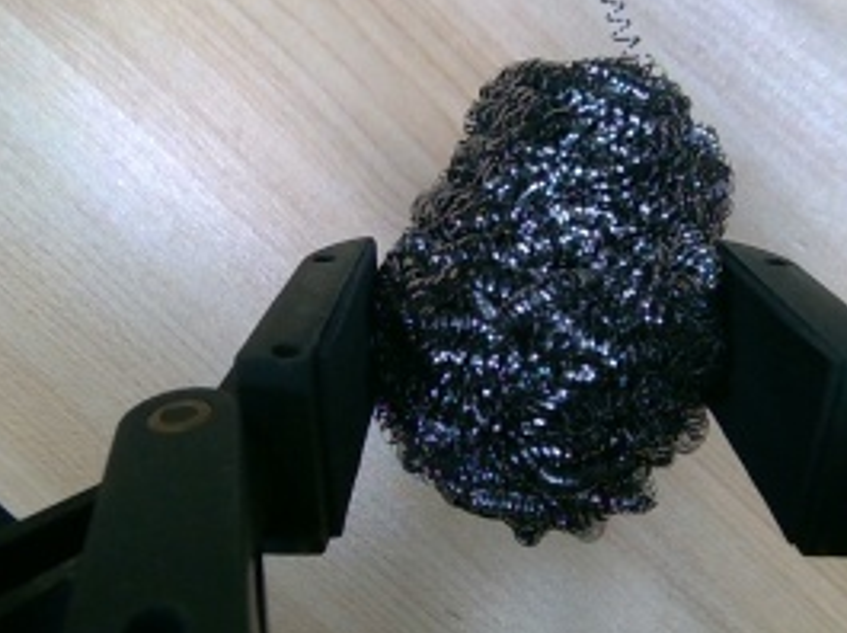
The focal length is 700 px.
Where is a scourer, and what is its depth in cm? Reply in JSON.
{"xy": [548, 343], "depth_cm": 7.2}
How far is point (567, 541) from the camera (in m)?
0.16
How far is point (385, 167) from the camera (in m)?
0.16
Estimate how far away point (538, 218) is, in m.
0.07
